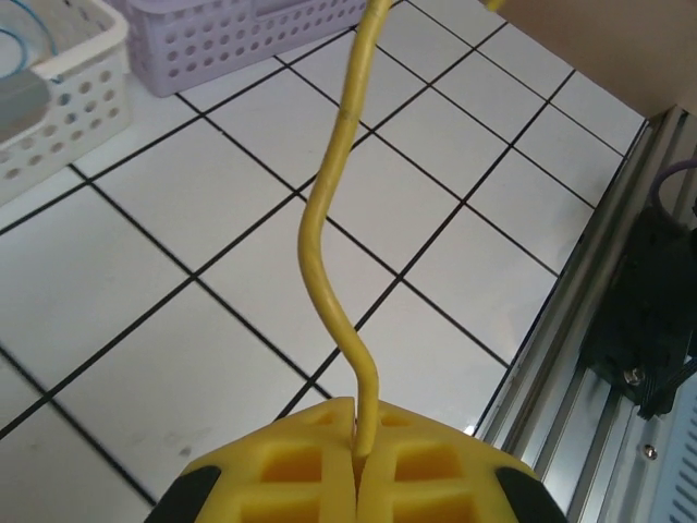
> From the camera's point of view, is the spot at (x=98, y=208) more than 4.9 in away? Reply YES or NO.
YES
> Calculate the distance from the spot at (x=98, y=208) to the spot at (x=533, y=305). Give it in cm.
31.8 cm
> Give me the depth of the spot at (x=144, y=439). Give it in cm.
22.6 cm
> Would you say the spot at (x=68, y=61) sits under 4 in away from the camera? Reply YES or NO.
NO
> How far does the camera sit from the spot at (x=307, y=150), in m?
0.347 m
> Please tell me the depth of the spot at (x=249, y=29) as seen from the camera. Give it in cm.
33.8 cm
